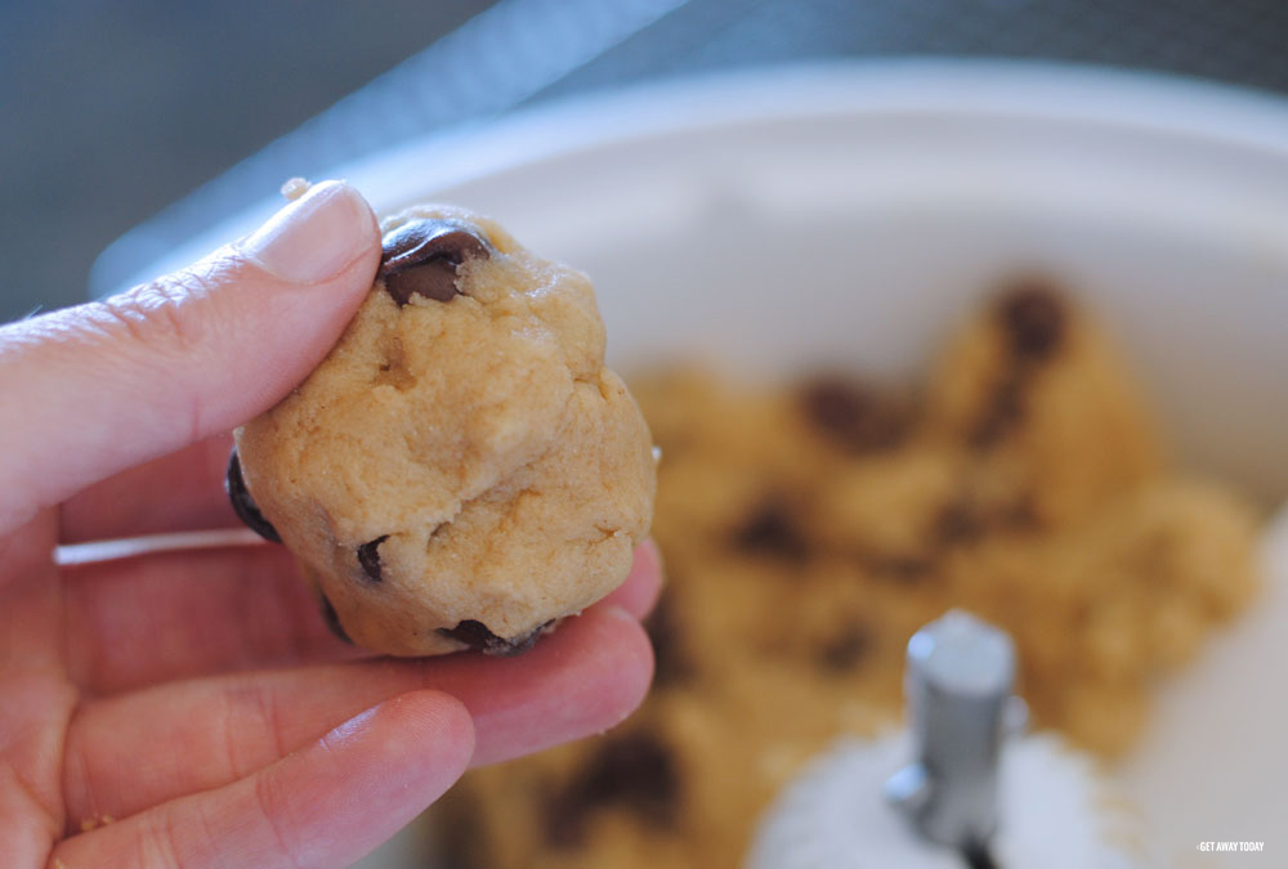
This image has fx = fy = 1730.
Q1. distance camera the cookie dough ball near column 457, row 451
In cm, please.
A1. About 18 centimetres.

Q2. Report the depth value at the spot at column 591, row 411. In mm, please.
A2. About 186 millimetres.

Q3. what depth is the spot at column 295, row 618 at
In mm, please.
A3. About 241 millimetres.

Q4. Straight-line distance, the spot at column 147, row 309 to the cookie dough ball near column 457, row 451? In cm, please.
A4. About 4 centimetres.

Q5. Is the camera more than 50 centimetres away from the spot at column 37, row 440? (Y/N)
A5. N.

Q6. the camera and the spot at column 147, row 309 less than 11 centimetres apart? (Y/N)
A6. N.

